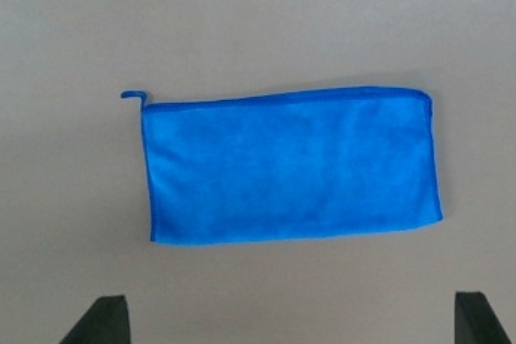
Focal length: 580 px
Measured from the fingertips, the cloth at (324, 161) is 17 in away.
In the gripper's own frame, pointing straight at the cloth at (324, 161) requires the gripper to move down.
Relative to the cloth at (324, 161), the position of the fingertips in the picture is lower.
